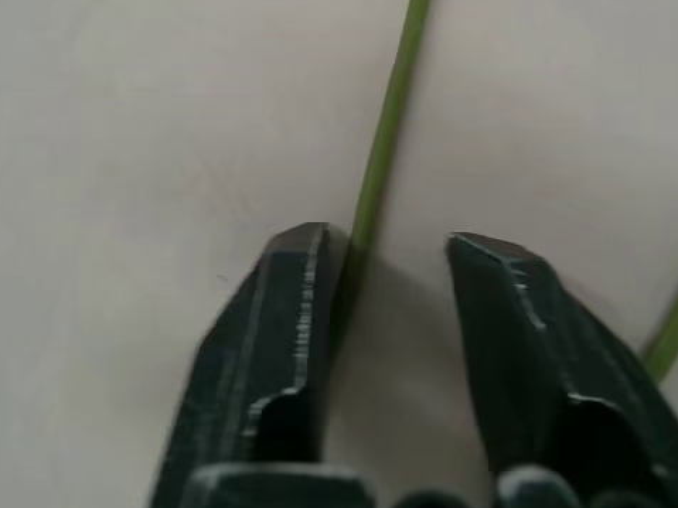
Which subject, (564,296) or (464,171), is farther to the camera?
(464,171)

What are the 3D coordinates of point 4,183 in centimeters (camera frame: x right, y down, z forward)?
(-6.9, -1.5, 11.5)

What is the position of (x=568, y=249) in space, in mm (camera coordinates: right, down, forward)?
(43, -1, 105)

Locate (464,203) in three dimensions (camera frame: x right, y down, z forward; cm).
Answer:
(2.4, -1.0, 10.7)

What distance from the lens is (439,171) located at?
0.357 feet

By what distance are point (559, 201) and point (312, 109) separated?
5.2 cm

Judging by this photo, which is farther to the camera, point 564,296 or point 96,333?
point 96,333

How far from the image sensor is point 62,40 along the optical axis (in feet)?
0.402

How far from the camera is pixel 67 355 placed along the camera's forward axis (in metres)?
0.105

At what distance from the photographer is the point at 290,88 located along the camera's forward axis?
115 millimetres

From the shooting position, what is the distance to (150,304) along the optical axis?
0.107m

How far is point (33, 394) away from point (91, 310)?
0.018m

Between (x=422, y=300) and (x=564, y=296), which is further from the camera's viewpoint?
(x=422, y=300)

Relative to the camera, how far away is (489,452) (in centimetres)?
8.0

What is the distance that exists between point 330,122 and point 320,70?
1.2cm

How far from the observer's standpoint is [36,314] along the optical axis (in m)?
0.108

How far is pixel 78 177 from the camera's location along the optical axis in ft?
0.376

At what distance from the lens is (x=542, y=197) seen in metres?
0.107

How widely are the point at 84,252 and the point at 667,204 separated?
11.4 centimetres
